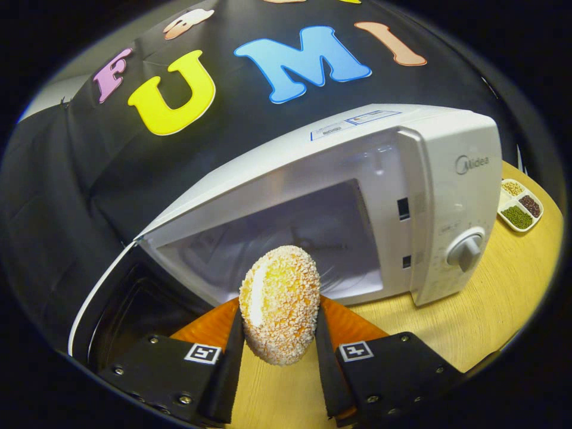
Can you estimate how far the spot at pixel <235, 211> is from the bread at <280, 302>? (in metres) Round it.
0.09

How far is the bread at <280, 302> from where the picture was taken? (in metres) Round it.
0.11

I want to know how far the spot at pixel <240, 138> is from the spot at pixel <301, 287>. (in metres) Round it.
0.51

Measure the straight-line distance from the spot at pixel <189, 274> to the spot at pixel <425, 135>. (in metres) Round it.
0.30

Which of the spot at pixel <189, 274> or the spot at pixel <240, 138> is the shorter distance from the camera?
spot at pixel <189, 274>

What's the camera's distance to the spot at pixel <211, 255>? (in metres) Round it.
0.28

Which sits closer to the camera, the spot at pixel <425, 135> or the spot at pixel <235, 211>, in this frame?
spot at pixel <425, 135>

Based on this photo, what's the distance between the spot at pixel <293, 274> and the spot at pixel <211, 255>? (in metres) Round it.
0.21

